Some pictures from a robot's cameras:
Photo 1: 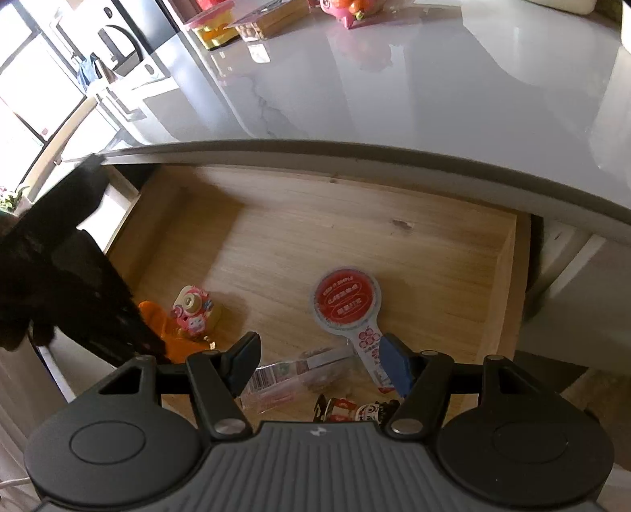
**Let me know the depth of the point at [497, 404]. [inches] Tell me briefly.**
2.2in.

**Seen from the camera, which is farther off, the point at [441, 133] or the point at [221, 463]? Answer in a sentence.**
The farther one is the point at [441, 133].

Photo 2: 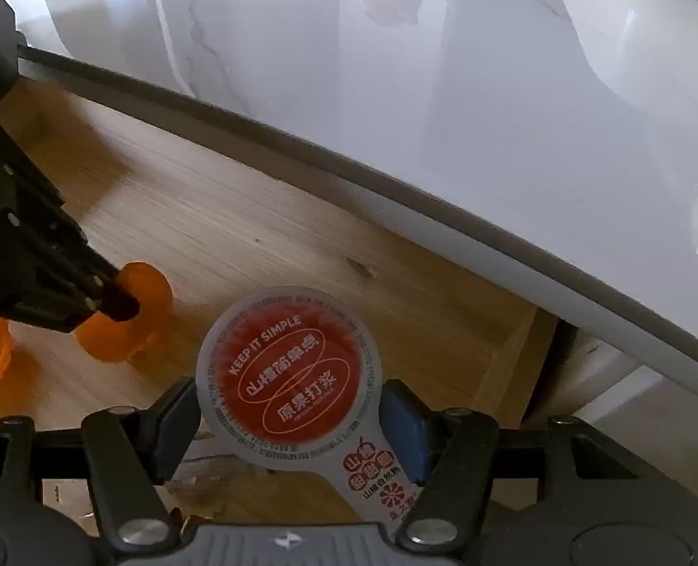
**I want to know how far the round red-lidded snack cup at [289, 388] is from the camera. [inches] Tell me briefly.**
4.7in.

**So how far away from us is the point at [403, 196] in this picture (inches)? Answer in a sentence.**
It's 6.4in away.

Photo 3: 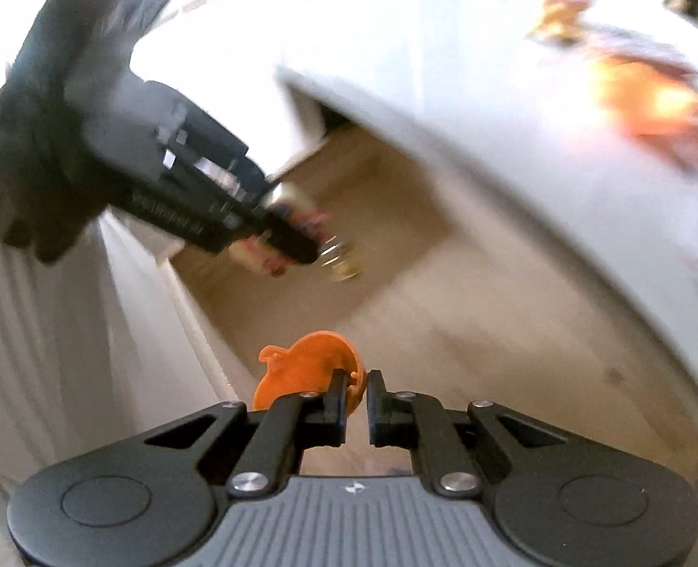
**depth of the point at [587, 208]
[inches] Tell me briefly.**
About 6.5in from the camera.

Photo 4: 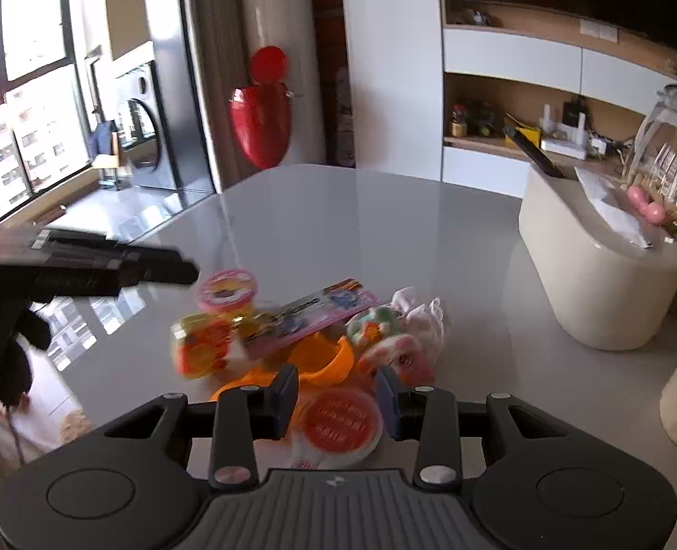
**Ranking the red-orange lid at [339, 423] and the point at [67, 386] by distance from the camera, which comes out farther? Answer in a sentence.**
It would be the point at [67, 386].

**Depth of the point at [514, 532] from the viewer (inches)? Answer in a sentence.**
Its depth is about 1.4in.

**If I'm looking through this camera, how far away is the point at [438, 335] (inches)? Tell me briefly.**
Maybe 9.8in.

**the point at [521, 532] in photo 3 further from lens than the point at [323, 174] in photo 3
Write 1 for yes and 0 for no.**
0

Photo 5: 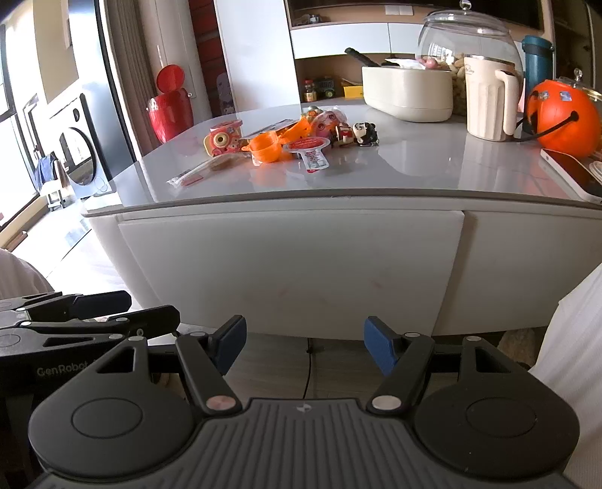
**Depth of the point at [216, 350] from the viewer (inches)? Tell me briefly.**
3.6in.

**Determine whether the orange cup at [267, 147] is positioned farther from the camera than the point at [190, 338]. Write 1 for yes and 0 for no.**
1

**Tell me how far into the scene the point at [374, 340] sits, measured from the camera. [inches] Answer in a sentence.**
It's roughly 4.3in from the lens.

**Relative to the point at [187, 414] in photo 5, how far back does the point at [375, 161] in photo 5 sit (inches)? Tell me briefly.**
Roughly 10.7in farther from the camera.

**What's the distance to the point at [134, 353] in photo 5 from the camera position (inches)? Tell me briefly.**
2.8in or so.

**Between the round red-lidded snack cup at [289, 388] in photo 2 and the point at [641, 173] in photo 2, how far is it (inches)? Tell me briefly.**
Estimated: 6.8in.

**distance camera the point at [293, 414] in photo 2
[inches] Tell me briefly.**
Approximately 4.7in.

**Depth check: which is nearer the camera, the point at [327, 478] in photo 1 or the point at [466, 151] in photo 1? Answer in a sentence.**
The nearer one is the point at [327, 478] in photo 1.

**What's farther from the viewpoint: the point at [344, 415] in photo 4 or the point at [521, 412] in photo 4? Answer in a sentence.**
I think the point at [344, 415] in photo 4.

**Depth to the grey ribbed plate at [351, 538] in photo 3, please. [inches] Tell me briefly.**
Somewhere near 1.6in.

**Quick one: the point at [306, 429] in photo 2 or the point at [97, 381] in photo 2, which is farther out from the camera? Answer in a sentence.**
I'd go with the point at [97, 381] in photo 2.

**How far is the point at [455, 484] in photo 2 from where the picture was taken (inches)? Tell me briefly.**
Looks like 2.8in.

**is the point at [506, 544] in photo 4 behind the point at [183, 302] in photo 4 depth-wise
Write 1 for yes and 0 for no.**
0

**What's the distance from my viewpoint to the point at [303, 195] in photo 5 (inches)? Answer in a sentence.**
I'd estimate 11.1in.

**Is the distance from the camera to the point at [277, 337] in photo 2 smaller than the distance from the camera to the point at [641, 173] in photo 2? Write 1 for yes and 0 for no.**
1

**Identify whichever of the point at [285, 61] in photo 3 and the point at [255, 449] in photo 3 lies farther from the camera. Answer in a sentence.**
It's the point at [285, 61] in photo 3.

